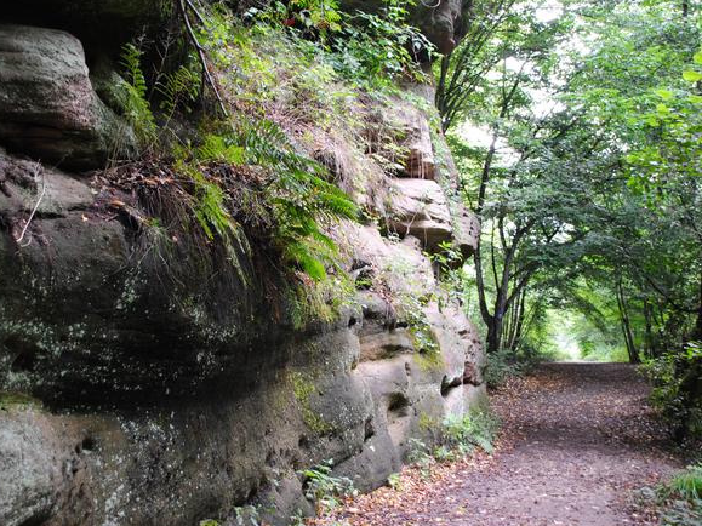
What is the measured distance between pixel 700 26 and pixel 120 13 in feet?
42.4

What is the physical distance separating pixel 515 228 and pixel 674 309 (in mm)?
8339

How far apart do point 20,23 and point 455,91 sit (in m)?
16.8

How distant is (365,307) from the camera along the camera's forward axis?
7.94m

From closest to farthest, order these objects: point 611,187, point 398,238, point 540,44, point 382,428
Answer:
1. point 382,428
2. point 398,238
3. point 611,187
4. point 540,44

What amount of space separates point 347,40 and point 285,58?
4.14m

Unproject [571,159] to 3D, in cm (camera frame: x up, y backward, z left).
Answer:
(308, -1601, -655)

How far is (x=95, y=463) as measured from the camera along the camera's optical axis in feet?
11.4

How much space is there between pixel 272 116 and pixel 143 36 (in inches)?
73.9

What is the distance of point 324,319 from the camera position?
242 inches

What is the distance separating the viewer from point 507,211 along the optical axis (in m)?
16.8

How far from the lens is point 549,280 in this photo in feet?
63.3

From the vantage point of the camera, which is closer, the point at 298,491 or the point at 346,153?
the point at 298,491

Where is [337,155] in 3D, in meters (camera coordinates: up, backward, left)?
(1.44, -7.24, 0.18)

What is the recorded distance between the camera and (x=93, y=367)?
3.63 meters

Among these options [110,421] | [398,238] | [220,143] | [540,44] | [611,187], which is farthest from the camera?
[540,44]

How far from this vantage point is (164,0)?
4706mm

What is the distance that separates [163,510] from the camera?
3.82 meters

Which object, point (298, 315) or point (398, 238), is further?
point (398, 238)

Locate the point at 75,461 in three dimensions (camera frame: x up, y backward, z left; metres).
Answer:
(-1.24, -3.34, 1.72)

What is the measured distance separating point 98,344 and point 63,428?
567 millimetres

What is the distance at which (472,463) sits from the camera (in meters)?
8.96

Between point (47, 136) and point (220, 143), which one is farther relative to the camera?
point (220, 143)
